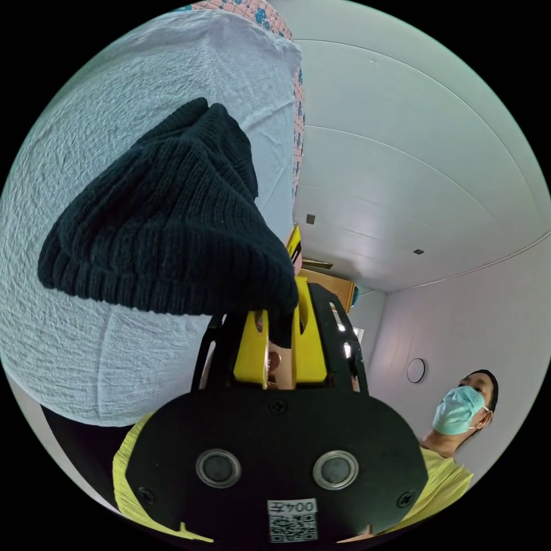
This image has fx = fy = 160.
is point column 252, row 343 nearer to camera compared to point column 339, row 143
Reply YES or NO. YES
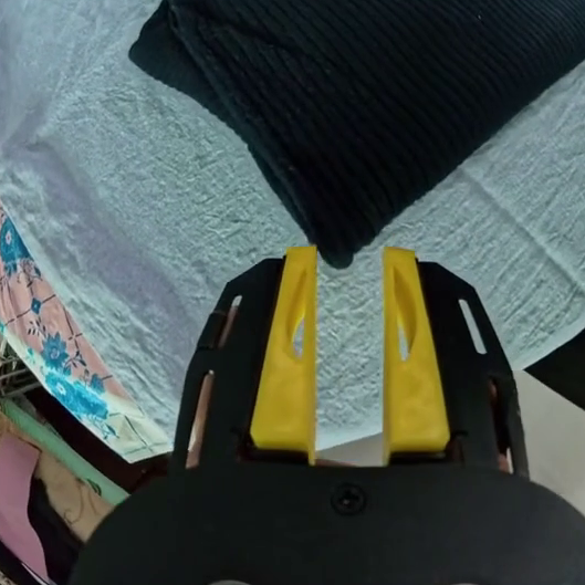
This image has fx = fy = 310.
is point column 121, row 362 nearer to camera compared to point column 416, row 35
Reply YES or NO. NO
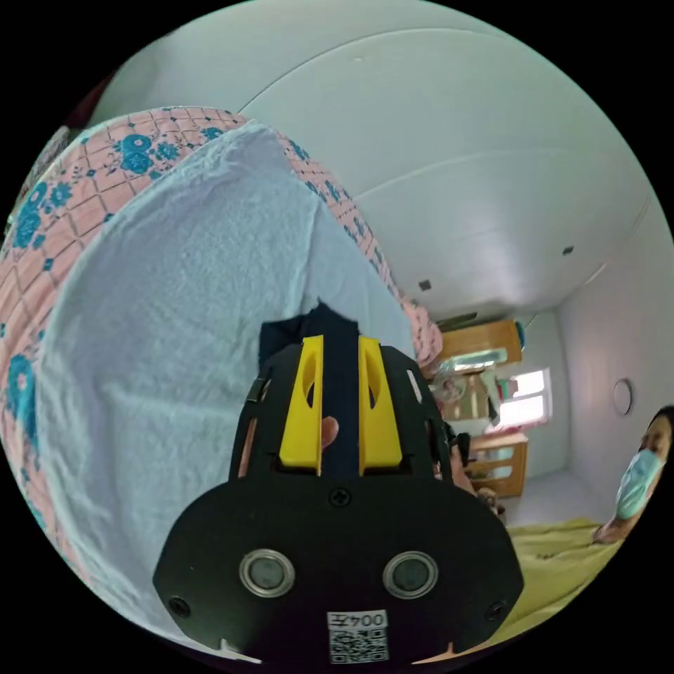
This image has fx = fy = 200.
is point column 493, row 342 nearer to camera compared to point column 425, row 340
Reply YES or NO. NO
